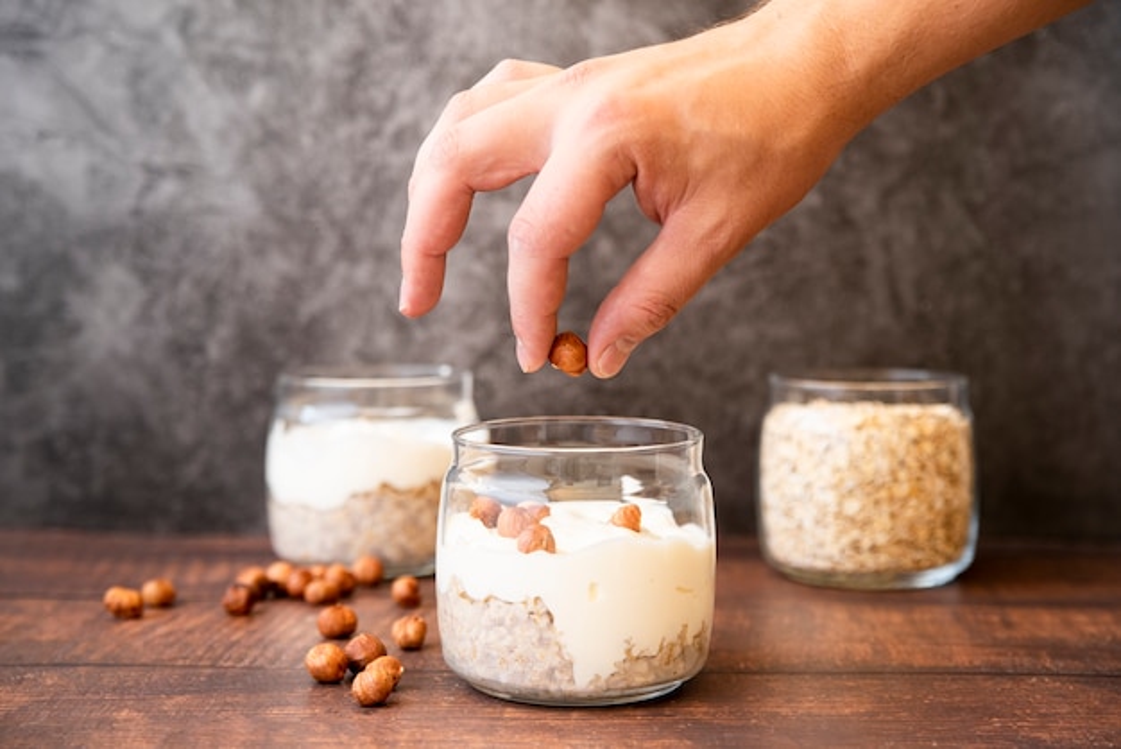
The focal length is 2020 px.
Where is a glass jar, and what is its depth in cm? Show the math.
Position in the image: (575, 558)
Opposite edges: (554, 701), (600, 418)
Size in the image = √((600 - 554)² + (701 - 418)²) = 287 px
Physical size ≈ 9.0 cm
Depth = focal length × physical size / size in the image = 2020 × 9.0 / 287 = 63.3 cm
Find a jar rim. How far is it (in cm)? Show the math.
Position in the image: (577, 421)
Opposite edges: (452, 434), (702, 434)
Size in the image = 702 - 452 = 250 px
Physical size ≈ 8.3 cm
Depth = focal length × physical size / size in the image = 2020 × 8.3 / 250 = 67.1 cm
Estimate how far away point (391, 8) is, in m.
0.88
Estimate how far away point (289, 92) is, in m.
0.89
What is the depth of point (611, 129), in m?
0.60
